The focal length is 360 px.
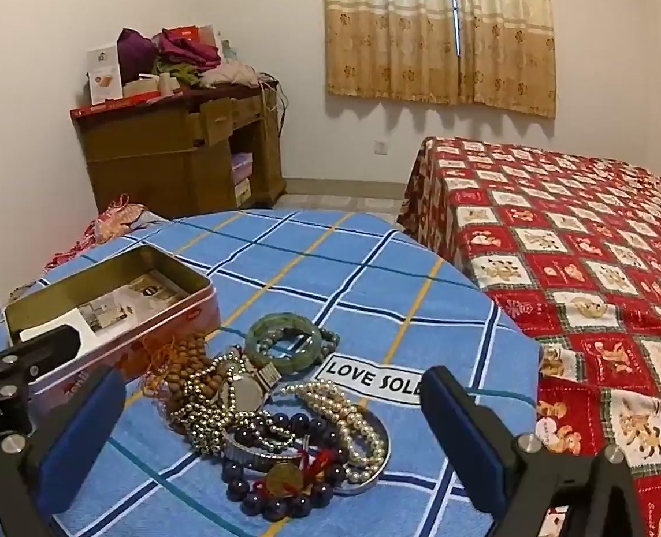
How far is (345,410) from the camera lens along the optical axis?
23.1 cm

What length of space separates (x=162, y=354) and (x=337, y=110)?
84.33 inches

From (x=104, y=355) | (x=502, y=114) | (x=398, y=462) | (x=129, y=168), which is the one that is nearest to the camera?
(x=398, y=462)

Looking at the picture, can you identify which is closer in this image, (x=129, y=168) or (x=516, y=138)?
(x=129, y=168)

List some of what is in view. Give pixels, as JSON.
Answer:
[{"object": "green bangle", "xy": [284, 338]}]

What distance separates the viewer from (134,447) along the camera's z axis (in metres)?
0.200

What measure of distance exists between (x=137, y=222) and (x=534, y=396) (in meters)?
1.377

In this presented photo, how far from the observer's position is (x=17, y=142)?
845mm

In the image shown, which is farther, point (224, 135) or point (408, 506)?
point (224, 135)

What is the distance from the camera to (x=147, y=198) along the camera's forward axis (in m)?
1.301

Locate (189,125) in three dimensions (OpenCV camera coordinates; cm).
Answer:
(-49.3, -52.1, 113.2)

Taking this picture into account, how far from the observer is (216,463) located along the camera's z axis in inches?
7.89

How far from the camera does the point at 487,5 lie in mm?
1519

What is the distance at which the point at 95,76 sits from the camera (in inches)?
40.98

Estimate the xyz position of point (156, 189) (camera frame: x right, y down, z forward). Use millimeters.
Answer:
(-686, -321, 1273)

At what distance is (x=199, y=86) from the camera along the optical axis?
1418 millimetres

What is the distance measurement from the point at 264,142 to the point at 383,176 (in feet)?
2.712

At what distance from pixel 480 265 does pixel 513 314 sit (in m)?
0.119
